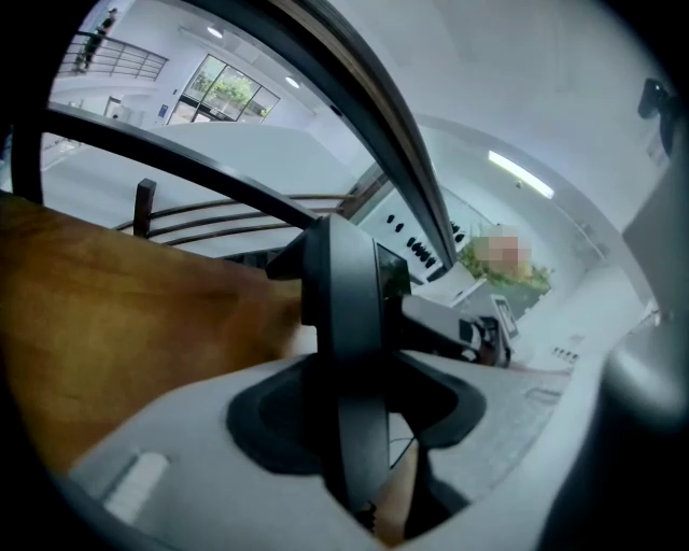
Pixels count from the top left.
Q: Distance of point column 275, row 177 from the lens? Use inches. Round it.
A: The depth is 58 in.
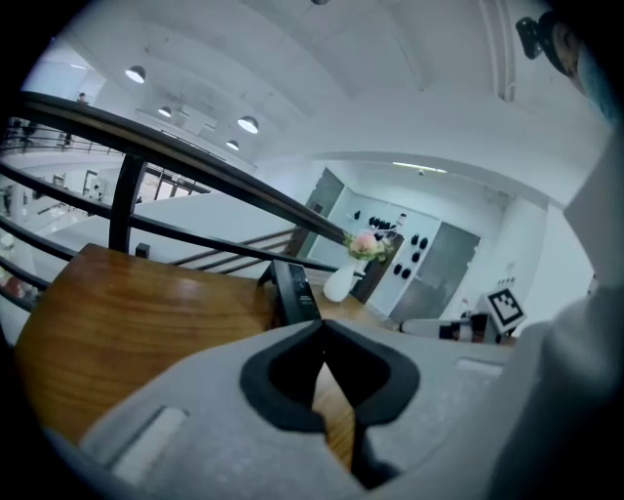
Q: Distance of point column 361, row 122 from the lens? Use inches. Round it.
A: The depth is 84 in.
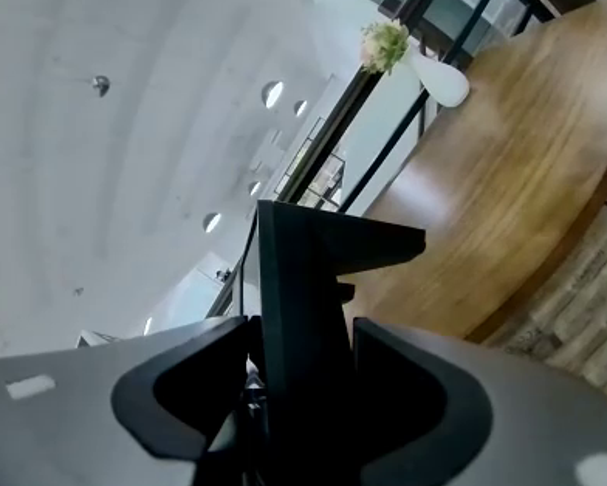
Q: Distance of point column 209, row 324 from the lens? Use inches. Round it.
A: The depth is 4 in.
